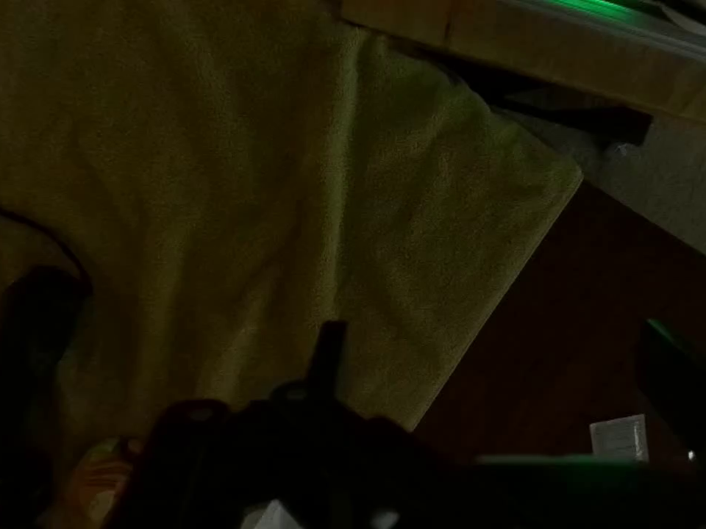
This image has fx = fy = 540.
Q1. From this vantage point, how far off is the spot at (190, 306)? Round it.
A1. Close to 59 cm.

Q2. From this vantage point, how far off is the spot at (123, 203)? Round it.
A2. Close to 57 cm.

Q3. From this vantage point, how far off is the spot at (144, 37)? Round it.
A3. Close to 53 cm.

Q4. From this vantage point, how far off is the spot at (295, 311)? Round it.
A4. Close to 59 cm.

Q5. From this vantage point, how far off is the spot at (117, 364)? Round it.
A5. Close to 61 cm.

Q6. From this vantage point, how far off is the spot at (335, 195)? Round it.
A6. Close to 55 cm.

